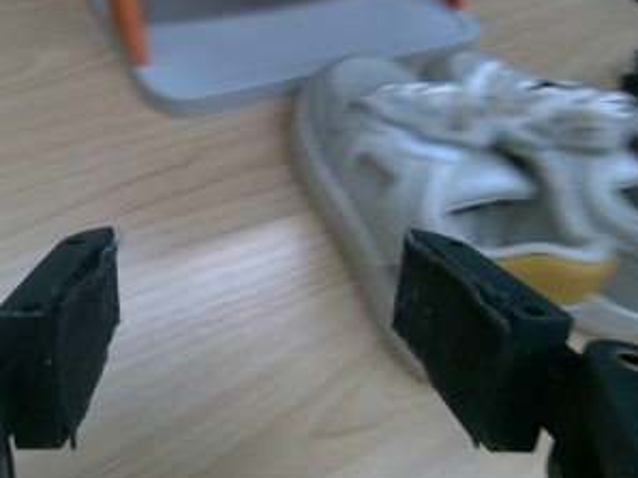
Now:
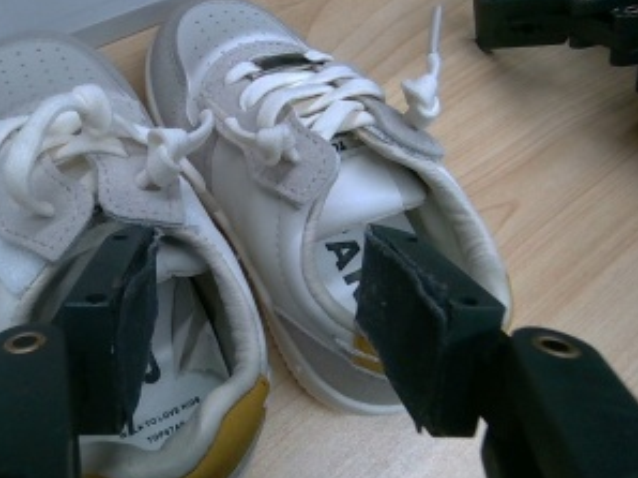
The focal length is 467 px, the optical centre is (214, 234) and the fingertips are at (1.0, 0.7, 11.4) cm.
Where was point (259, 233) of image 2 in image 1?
[562, 174]
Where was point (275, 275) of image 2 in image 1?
[576, 202]
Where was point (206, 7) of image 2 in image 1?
[466, 54]
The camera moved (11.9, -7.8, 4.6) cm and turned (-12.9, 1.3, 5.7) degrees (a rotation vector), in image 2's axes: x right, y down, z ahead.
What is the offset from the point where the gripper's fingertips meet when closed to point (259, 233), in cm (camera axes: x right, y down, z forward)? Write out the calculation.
Same point in image 1: (562, 174)
Lens distortion: small
With the camera's turn undone = (562, 174) rotated by (12.9, -1.3, -5.7) degrees = (554, 28)
Shift in x = 554 - 259 = 295 px
Pixels from centre = 554 - 214 = 340 px
Depth = (focal length · move right - pixels from centre · move ahead) / shift = (467 · 11.9 - 340 · 4.6) / 295 = (5557.3 - 1564) / 295 = 3993.3 / 295 = 13.5 cm
Right of the camera = (x - centre x) · depth / focal length = (259 - 214) · 13.5 / 467 = 1.3 cm
Down from the camera = (y - centre y) · depth / focal length = (233 - 234) · 13.5 / 467 = 0.0 cm
From the fingertips = (right, down, depth) - fingertips = (1.3, 0.0, 13.5) - (1.0, 0.7, 11.4) = (0.3, -0.7, 2.1) cm
Is that point where the fingertips would close? no
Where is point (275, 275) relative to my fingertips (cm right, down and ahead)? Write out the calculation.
Same point in image 1: (576, 202)
Lens distortion: small
With the camera's turn undone = (576, 202) rotated by (12.9, -1.3, -5.7) degrees = (567, 57)
Shift in x = 567 - 275 = 292 px
Pixels from centre = 567 - 214 = 353 px
Depth = (focal length · move right - pixels from centre · move ahead) / shift = (467 · 11.9 - 353 · 4.6) / 292 = (5557.3 - 1623.8) / 292 = 3933.5 / 292 = 13.5 cm
Right of the camera = (x - centre x) · depth / focal length = (275 - 214) · 13.5 / 467 = 1.8 cm
Down from the camera = (y - centre y) · depth / focal length = (275 - 234) · 13.5 / 467 = 1.2 cm
From the fingertips = (right, down, depth) - fingertips = (1.8, 1.2, 13.5) - (1.0, 0.7, 11.4) = (0.8, 0.5, 2.1) cm
Is that point where the fingertips would close? no
